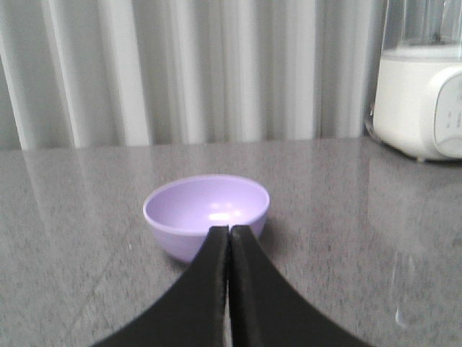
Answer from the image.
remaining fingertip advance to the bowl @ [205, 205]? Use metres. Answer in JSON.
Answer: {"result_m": 0.282}
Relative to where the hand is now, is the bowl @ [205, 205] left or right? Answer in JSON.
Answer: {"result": "left"}
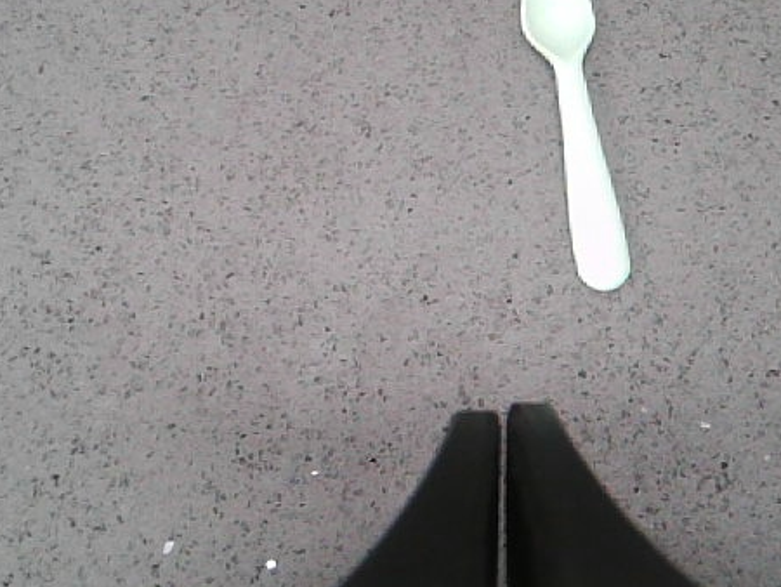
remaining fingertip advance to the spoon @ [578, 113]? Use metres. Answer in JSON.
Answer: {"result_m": 0.253}
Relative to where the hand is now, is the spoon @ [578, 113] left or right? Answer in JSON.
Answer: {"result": "right"}
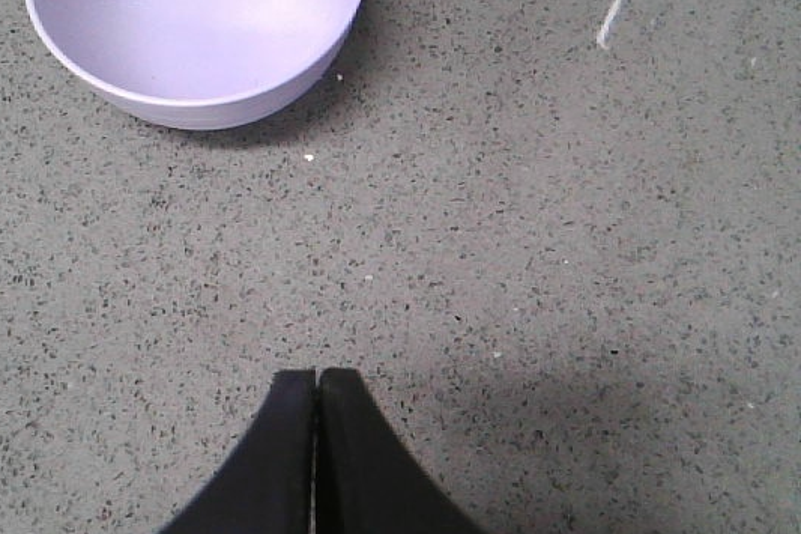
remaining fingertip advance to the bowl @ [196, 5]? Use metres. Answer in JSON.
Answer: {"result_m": 0.257}
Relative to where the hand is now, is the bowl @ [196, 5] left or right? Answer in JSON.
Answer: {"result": "left"}
